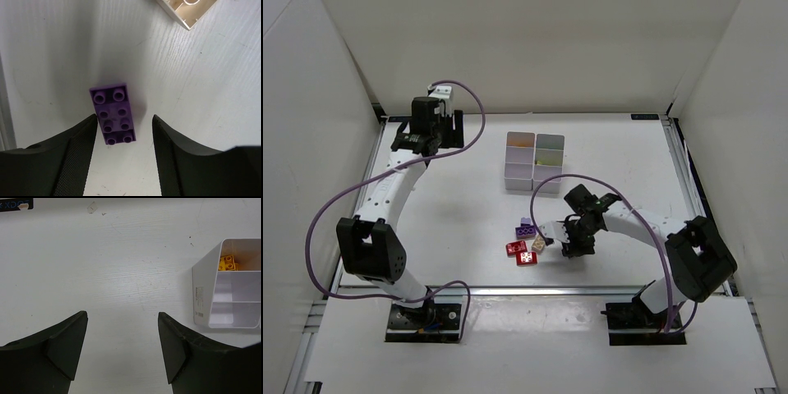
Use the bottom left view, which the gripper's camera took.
How much farther off is the point at column 230, row 208 than the containers located at column 202, row 296? I need it in mm.
=> Roughly 74 mm
The point at column 115, row 206 is how far from the camera? I need it in mm.
=> Roughly 406 mm
need distance the containers located at column 202, row 296 to the point at column 32, row 301
I need it in mm.
=> Roughly 389 mm
How far does the point at column 32, row 301 lie from the point of view of this shot? I need it in mm.
=> Roughly 386 mm
Quick one: depth of the point at column 250, row 215? I need it in mm.
=> Roughly 394 mm
